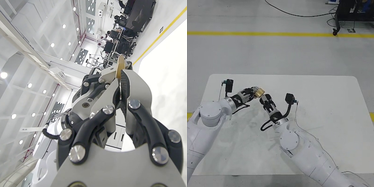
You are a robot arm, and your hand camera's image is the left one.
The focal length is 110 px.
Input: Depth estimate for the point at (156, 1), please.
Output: Approx. 107.0 inches.
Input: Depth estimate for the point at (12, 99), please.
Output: Approx. 173.3 inches.
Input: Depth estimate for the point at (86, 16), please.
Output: Approx. 242.1 inches.
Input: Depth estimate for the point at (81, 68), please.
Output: Approx. 207.7 inches.
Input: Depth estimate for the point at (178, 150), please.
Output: Approx. 2.4 inches.
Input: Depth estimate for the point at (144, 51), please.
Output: Approx. 101.5 inches.
